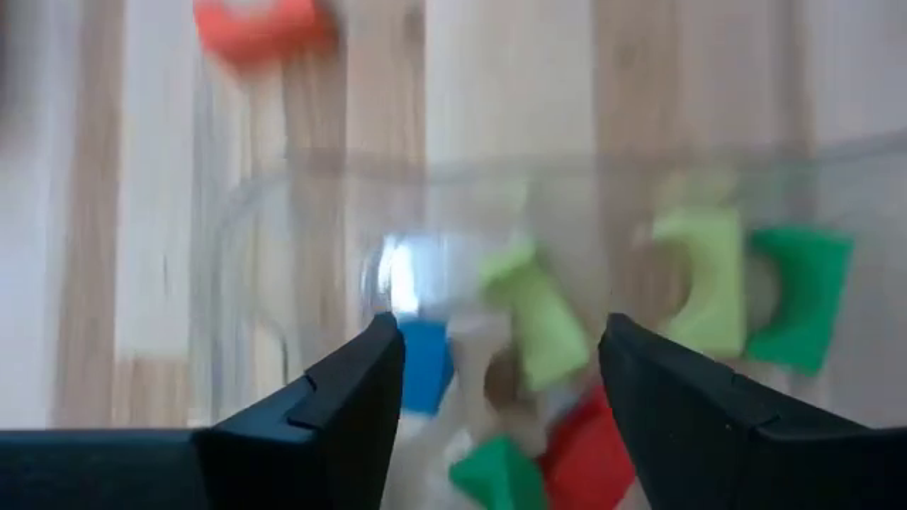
- How far off is the blue block at pixel (430, 363) from the fingertips in each gripper direction, in millimeters? Number only. Use signs: + is right and up and forward.
= [-21, -43, +57]
- How far is the red block at pixel (584, 462) from where the picture was taken, in millimeters? Number only.
= 185
- State the lateral offset of the red block at pixel (584, 462) with respect to the gripper tips. I need it in millimeters. Number only. Positive means right.
= +41
- In the camera on the hand, the red block at pixel (584, 462) is how much up or down from the gripper center line, in millimeters? Number only. Positive means up.
= -85
